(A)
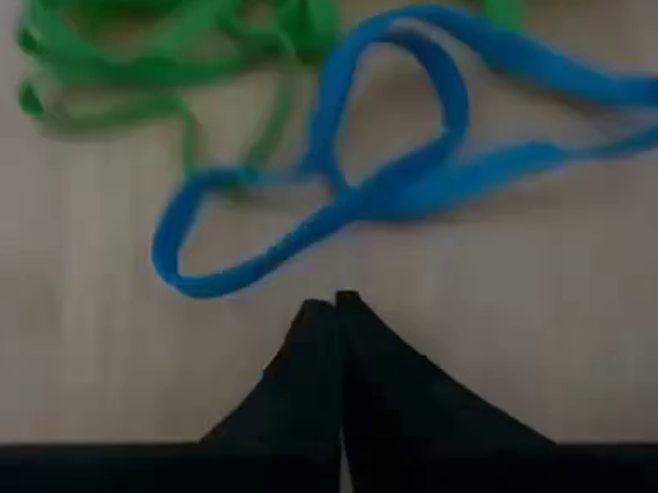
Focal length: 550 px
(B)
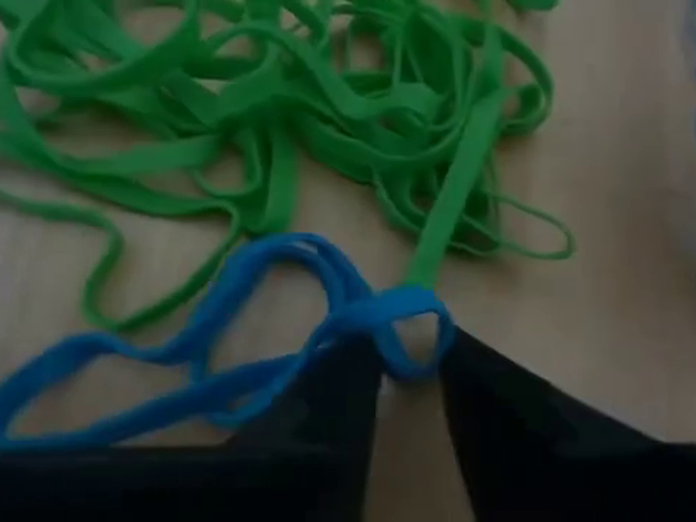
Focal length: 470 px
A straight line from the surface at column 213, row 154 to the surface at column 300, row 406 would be 6.6 cm long.
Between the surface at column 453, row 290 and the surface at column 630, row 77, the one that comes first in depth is the surface at column 453, row 290.
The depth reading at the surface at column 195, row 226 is 10.5 cm.
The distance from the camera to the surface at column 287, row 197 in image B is 10.7 cm.
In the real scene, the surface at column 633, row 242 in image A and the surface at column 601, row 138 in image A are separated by 2.1 cm, point to point.
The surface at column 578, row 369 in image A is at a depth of 10.3 cm.
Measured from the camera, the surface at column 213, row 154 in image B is 10.9 cm away.
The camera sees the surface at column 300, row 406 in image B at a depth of 6.8 cm.
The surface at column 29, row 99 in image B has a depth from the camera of 10.7 cm.
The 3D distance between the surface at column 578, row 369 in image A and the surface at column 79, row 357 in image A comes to 9.8 cm.
